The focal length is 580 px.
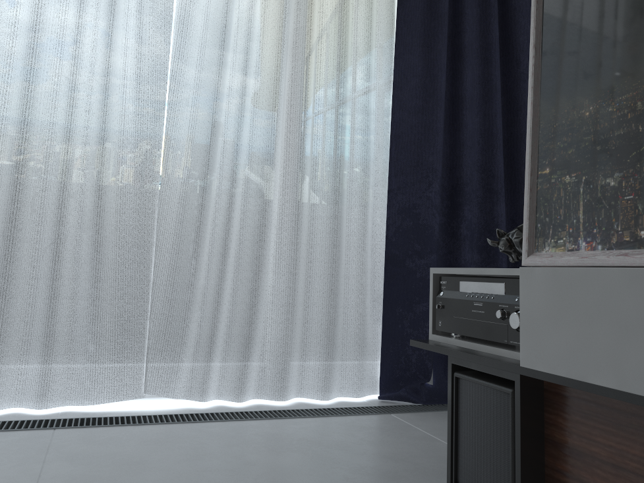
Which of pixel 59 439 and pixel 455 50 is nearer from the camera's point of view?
pixel 59 439

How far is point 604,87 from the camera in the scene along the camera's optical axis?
99cm

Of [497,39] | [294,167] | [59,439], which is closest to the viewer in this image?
[59,439]

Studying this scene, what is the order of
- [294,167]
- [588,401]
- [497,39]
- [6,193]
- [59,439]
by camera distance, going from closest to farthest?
1. [588,401]
2. [59,439]
3. [6,193]
4. [294,167]
5. [497,39]

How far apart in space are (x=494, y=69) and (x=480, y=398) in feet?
5.66

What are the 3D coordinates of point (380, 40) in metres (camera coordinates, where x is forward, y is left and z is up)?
(2.43, -0.25, 0.86)

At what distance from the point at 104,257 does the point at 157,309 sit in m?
0.26

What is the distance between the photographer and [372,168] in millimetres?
2392

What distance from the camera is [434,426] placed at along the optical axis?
1956 millimetres

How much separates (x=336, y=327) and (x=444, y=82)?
112 centimetres

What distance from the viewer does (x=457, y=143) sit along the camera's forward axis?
2491 mm

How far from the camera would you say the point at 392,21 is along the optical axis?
7.86ft

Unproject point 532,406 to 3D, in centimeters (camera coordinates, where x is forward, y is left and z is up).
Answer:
(114, -40, -31)

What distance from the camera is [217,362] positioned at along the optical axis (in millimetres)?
2128

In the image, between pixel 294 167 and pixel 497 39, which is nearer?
pixel 294 167

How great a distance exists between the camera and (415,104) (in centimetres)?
243

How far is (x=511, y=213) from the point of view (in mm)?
2602

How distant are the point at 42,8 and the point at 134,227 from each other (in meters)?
0.80

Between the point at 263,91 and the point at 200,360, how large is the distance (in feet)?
3.38

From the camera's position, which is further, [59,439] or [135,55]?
[135,55]

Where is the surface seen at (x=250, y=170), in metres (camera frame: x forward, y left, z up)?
(2.22, 0.28, 0.27)

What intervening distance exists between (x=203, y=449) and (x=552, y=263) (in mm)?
1048

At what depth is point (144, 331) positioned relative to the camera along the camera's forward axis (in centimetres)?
203
